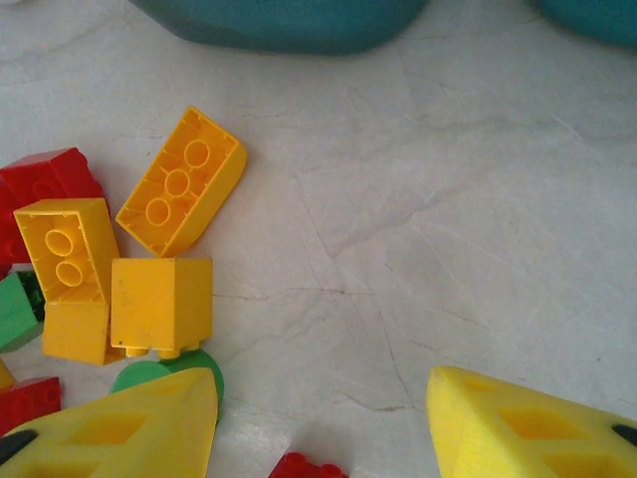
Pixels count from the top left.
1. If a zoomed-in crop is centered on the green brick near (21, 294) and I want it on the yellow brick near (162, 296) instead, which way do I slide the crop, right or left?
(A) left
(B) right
(B)
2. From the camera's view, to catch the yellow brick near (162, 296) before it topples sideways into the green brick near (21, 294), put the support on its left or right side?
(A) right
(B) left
(B)
